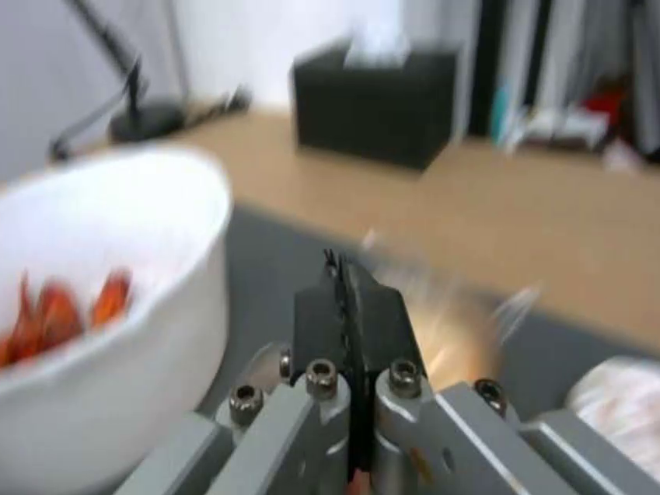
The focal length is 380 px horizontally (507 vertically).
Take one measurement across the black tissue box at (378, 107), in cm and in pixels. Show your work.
Physical size ≈ 22.8 cm
Edges: (295, 103), (452, 111)
Apparent size = sqrt((452 - 295)^2 + (111 - 103)^2) = 157 px
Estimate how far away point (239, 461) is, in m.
0.067
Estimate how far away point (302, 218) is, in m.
0.442
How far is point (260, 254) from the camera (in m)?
0.399
